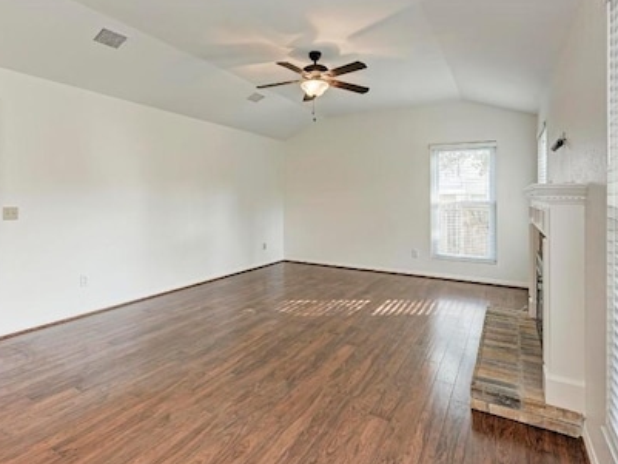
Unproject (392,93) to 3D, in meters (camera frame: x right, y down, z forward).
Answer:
(1.15, -1.97, 5.78)

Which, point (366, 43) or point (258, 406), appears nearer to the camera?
point (258, 406)

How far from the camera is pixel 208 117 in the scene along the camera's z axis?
5.88 m

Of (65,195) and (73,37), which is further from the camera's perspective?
(65,195)

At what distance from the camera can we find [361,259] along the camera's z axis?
24.1 ft

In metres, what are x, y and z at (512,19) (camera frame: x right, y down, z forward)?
(1.38, -1.47, 2.84)

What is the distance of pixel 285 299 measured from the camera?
5.30 metres

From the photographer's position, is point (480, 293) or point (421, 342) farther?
point (480, 293)

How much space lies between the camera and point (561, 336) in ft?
8.00

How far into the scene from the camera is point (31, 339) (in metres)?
3.63

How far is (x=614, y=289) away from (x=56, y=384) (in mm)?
3280

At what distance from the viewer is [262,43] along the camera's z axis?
12.3ft

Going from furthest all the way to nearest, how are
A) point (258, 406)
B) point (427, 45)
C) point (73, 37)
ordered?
point (427, 45) → point (73, 37) → point (258, 406)

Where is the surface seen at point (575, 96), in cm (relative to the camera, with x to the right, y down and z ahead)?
(162, -85, 262)

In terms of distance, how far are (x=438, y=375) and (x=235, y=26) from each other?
322 cm

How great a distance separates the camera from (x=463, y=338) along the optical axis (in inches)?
158

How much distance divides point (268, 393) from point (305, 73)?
107 inches

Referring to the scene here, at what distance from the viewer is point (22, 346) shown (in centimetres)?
348

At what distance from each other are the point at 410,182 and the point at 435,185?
382mm

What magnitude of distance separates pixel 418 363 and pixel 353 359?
502 millimetres

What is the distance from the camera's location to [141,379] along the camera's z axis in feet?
9.78

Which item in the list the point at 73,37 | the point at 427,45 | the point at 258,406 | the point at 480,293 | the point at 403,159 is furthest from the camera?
the point at 403,159

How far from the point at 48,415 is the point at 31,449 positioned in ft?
1.12
